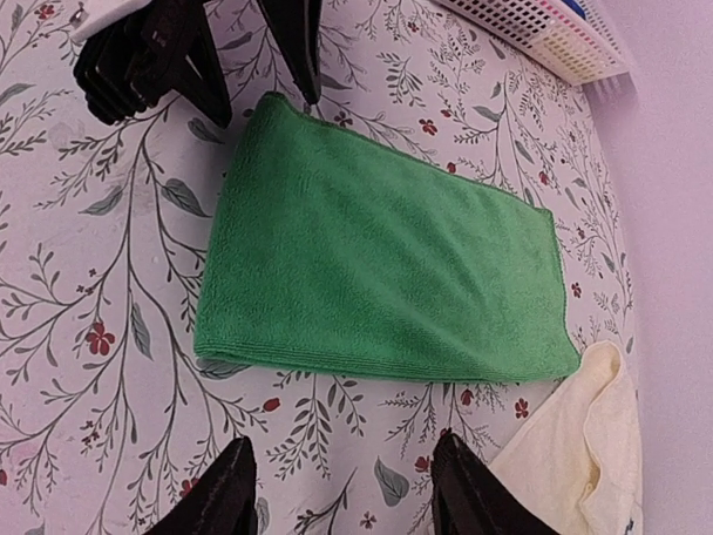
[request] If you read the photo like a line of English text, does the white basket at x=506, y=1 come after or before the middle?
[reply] After
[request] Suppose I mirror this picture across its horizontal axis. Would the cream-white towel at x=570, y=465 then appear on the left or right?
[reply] Right
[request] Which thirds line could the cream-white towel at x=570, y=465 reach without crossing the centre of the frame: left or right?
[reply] Right
